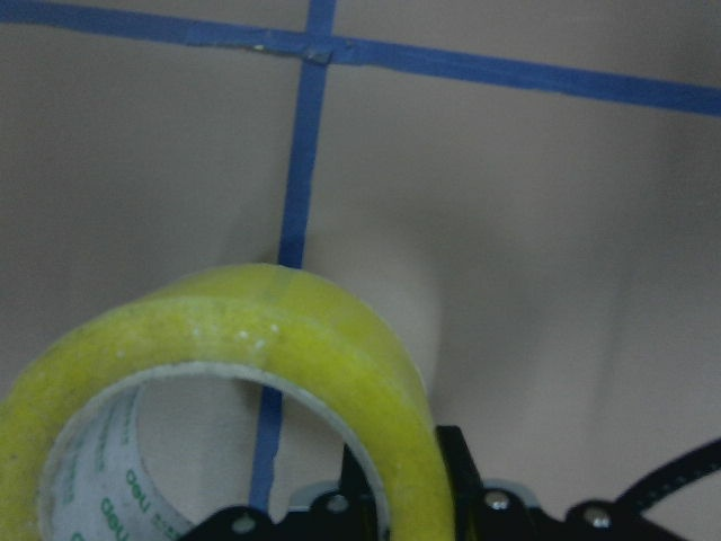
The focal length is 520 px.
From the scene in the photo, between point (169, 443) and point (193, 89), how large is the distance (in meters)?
0.147

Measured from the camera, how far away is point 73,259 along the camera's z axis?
213mm

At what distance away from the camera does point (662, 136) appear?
0.645ft

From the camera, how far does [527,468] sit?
21.7 cm

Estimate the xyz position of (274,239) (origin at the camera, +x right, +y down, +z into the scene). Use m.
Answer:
(-0.037, -0.011, 0.208)

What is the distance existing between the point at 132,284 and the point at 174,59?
0.299ft

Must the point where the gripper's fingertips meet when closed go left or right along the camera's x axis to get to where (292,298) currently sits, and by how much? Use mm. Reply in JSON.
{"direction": "left", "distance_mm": 29}

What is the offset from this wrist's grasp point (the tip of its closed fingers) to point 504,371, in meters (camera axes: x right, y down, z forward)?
(0.045, -0.018, 0.053)

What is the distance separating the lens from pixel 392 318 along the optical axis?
0.692ft

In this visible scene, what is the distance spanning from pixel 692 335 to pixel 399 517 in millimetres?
154

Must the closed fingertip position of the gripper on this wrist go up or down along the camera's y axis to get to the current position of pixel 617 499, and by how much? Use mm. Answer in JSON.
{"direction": "down", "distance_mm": 35}

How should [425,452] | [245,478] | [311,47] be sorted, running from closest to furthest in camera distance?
[425,452] < [311,47] < [245,478]

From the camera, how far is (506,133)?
0.199 meters

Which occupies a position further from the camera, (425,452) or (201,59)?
(201,59)

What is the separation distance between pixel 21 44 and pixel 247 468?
0.193 m

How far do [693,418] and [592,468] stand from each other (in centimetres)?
4.5

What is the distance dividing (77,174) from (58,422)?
0.425 feet

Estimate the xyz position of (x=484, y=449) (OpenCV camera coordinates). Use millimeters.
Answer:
(49, 76, 217)

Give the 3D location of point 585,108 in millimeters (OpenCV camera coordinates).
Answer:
(82, -60, 196)

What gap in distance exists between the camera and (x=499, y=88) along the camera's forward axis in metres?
0.197

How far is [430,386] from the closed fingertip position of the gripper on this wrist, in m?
0.058

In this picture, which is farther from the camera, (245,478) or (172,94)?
(245,478)

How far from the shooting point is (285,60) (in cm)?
19.8

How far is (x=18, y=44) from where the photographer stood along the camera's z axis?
0.202 meters

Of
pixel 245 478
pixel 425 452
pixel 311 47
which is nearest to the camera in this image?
pixel 425 452

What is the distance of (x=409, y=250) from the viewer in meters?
0.207

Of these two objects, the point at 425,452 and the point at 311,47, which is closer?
the point at 425,452
